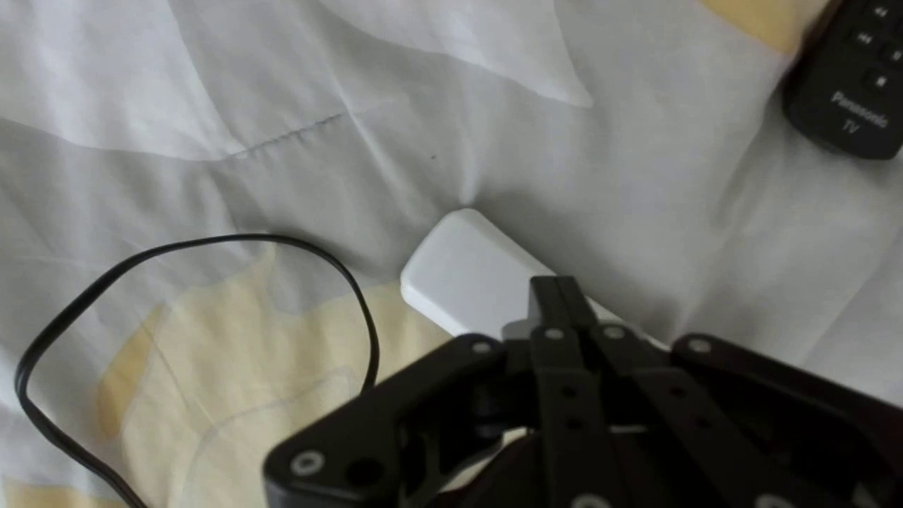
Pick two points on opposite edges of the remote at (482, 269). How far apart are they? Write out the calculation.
True span ≈ 4.5 cm
Endpoints: (442, 327), (507, 236)
Span in the image = √((507 - 442)² + (327 - 236)²) = 112 px
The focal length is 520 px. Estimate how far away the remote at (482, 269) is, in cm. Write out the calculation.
Depth = focal length × true span / span in the image = 520 × 4.5 / 112 = 20.9 cm
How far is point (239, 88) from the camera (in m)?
0.20
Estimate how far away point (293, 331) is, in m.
0.23
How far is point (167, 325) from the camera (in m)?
0.22
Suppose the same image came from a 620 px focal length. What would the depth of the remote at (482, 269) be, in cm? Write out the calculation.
Depth = focal length × true span / span in the image = 620 × 4.5 / 112 = 24.9 cm
